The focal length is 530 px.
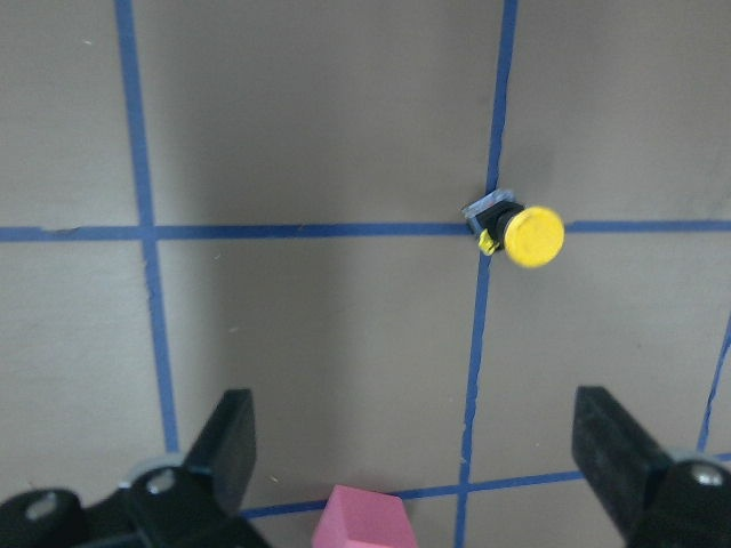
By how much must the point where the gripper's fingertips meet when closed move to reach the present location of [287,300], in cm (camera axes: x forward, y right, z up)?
(22.4, -7.4, 1.8)

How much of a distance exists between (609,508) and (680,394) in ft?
1.409

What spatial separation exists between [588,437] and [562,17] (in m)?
0.315

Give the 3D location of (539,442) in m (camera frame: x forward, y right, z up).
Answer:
(0.469, 0.145, -0.150)

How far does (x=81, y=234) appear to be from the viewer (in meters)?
0.342

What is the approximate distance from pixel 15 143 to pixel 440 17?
10.71 inches

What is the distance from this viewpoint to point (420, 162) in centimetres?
37.0

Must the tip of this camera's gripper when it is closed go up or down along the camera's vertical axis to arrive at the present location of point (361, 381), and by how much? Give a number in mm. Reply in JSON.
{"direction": "down", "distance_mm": 47}

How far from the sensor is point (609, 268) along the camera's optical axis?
1.402 feet

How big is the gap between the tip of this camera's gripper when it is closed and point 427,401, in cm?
28.4

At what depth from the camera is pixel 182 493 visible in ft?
0.318

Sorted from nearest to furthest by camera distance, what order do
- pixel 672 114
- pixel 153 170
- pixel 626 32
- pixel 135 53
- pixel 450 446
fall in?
pixel 135 53 → pixel 153 170 → pixel 626 32 → pixel 672 114 → pixel 450 446

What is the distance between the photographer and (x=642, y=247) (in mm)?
427

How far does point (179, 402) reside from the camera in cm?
39.3

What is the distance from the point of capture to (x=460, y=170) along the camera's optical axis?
1.238 feet

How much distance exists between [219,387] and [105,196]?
0.155m

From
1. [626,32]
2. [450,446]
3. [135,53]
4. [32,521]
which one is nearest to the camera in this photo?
[32,521]

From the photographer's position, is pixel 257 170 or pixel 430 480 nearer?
pixel 257 170

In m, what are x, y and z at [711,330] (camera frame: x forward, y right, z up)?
(0.468, 0.295, -0.051)

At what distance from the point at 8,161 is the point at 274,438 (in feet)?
0.860

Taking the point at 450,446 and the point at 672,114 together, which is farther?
the point at 450,446

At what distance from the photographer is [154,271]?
0.359 meters

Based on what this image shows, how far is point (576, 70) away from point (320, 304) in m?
0.244

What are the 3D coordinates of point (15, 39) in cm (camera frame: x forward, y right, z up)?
(30.1, -20.4, 13.2)

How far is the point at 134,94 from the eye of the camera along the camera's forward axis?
0.322 metres

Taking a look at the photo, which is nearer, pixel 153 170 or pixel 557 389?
pixel 153 170

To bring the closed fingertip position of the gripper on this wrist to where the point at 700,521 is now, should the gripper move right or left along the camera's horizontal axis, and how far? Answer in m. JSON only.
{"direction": "right", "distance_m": 0.041}
